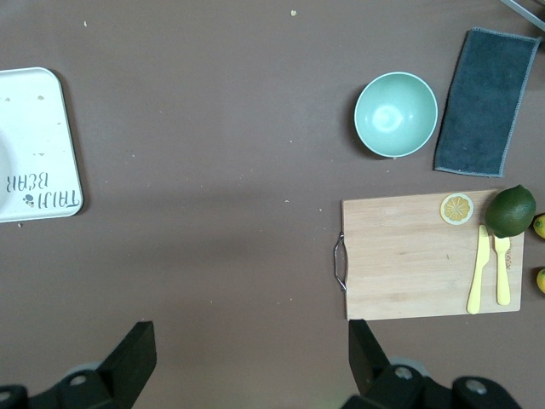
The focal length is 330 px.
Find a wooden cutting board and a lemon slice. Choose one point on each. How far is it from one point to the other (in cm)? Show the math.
Wooden cutting board: at (410, 260), depth ~ 61.0 cm
Lemon slice: at (456, 206), depth ~ 58.8 cm
Gap across the image ~ 12.5 cm
Depth gap = 61.0 - 58.8 = 2.2 cm
Total distance = sqrt(gap across the image**2 + depth gap**2) = sqrt(12.5**2 + 2.2**2) = 12.7 cm
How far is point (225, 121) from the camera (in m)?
0.585
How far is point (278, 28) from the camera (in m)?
0.556
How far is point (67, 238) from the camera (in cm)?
62.8
